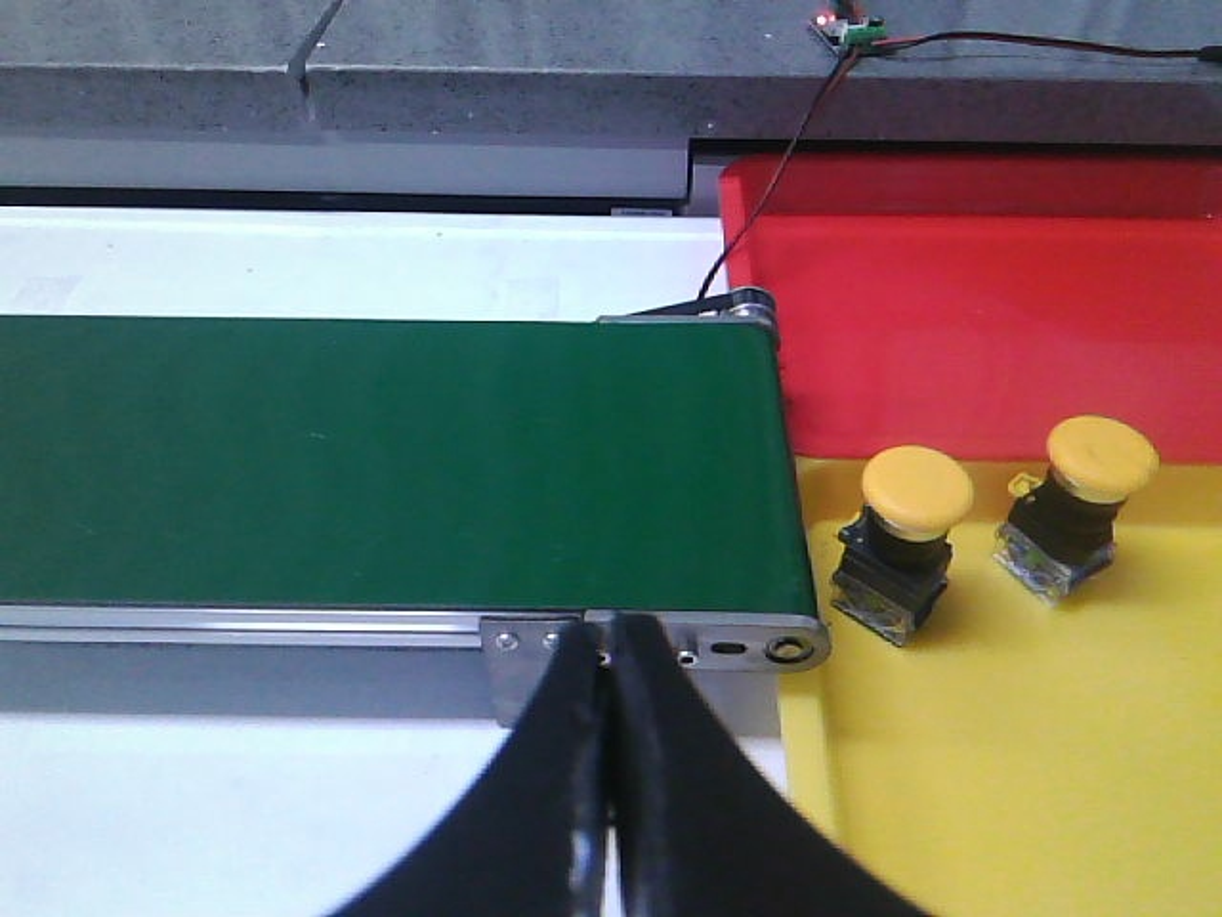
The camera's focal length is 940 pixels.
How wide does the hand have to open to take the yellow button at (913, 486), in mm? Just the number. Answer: 36
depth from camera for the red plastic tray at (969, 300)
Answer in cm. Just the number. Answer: 53
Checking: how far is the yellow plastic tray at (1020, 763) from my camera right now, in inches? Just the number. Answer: 13
